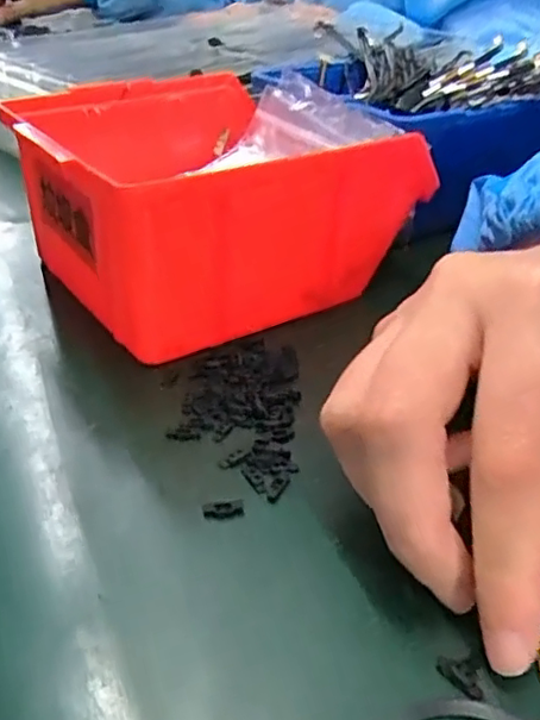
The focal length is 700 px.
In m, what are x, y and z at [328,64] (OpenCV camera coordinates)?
(0.031, -0.157, 0.372)

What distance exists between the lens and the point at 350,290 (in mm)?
277

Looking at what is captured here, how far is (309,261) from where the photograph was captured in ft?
0.819

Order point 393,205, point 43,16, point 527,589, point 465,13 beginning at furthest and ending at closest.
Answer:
point 43,16 → point 465,13 → point 393,205 → point 527,589

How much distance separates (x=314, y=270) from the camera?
0.254 meters

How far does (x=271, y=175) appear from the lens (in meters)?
0.221

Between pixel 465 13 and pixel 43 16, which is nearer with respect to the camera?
pixel 465 13

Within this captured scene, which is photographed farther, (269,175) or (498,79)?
(498,79)

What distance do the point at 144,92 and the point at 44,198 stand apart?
3.00 inches

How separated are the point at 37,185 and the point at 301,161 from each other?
0.376 feet

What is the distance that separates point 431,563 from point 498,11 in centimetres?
56.8

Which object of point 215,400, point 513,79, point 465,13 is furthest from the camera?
point 465,13

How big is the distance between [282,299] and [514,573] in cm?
13.7

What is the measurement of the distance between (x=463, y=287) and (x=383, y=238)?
0.344ft

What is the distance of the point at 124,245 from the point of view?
21.7 centimetres

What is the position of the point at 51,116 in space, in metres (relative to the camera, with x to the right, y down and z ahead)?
(-0.093, -0.104, 0.291)

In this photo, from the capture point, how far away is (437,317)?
0.169 meters

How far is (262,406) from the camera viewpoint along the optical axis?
8.69 inches

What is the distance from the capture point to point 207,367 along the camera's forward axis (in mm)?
237

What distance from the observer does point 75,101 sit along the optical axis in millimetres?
295

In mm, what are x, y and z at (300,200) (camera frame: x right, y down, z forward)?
(10, -53, 233)

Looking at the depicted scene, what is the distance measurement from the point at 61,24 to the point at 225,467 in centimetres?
82.8

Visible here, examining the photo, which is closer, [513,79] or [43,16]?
[513,79]
